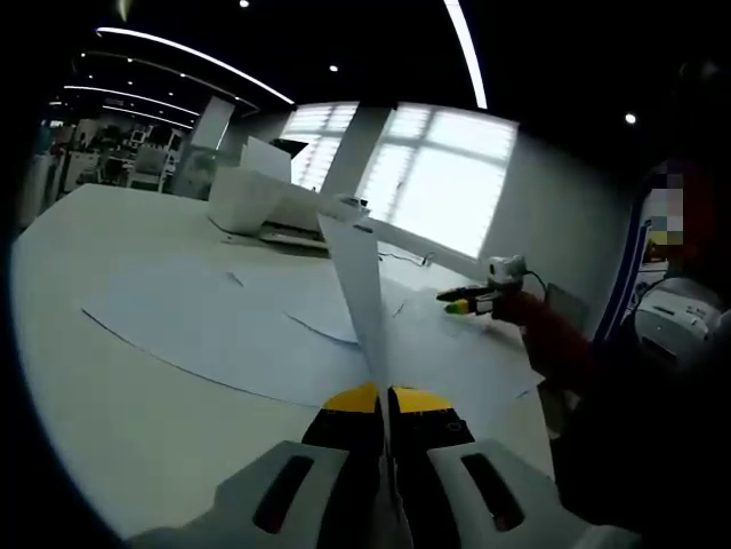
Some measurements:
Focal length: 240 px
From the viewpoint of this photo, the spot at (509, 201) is 231.7 cm away.
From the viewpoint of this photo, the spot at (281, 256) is 45.6 cm away.
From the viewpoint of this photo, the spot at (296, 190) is 49.9 cm away.
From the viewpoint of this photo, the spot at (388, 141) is 291.3 cm away.
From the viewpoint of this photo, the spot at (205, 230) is 39.9 cm away.
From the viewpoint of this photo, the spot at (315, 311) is 28.5 cm away.
